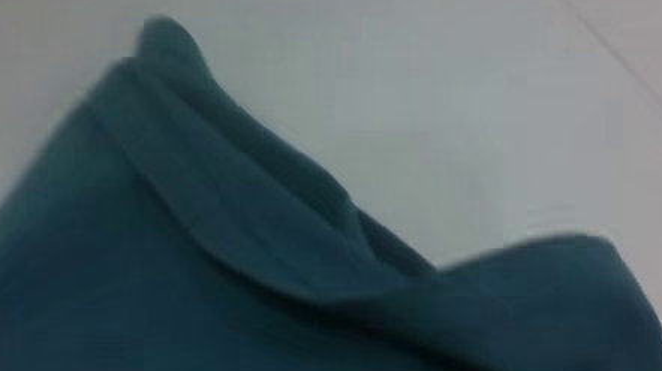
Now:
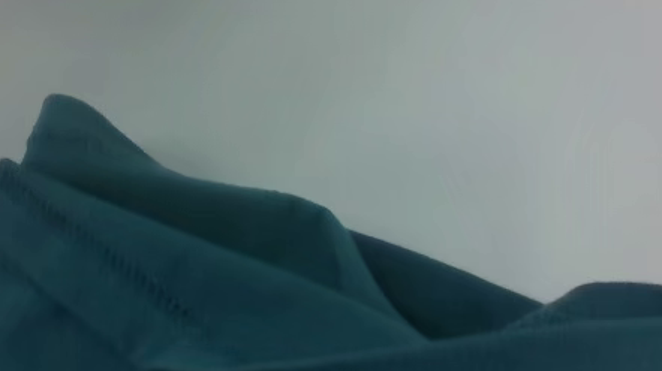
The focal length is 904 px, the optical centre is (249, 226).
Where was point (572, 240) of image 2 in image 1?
[422, 199]
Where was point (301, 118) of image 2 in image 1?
[231, 58]
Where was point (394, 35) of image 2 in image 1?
[317, 11]
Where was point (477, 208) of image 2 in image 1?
[355, 160]
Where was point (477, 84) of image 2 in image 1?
[374, 65]
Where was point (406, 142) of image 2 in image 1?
[311, 97]
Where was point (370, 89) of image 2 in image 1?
[290, 48]
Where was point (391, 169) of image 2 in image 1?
[295, 115]
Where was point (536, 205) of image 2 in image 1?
[401, 168]
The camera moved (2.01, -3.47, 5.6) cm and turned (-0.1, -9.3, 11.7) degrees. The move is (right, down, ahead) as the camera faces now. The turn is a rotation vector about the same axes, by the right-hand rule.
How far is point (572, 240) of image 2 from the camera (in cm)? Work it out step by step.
Same point in image 1: (422, 199)
Lens distortion: small
With the camera's turn undone = (422, 199) rotated by (0.1, 9.3, -11.7) degrees = (570, 145)
Disparity in y = 145 - 240 = -95 px
Pixels from centre = 145 - 226 = -81 px
Depth = (focal length × move down - pixels from centre × move ahead) / disparity = (904 × (-3.47) - (-81) × 5.6) / (-95) = (-3136.88 - (-453.6)) / (-95) = -2683.28 / (-95) = 28.2 cm
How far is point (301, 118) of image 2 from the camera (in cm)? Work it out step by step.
Same point in image 1: (231, 58)
Lens distortion: small
With the camera's turn undone = (231, 58) rotated by (0.1, 9.3, -11.7) degrees = (343, 47)
Disparity in y = 47 - 118 = -71 px
Pixels from centre = 47 - 226 = -179 px
Depth = (focal length × move down - pixels from centre × move ahead) / disparity = (904 × (-3.47) - (-179) × 5.6) / (-71) = (-3136.88 - (-1002.4)) / (-71) = -2134.48 / (-71) = 30.1 cm
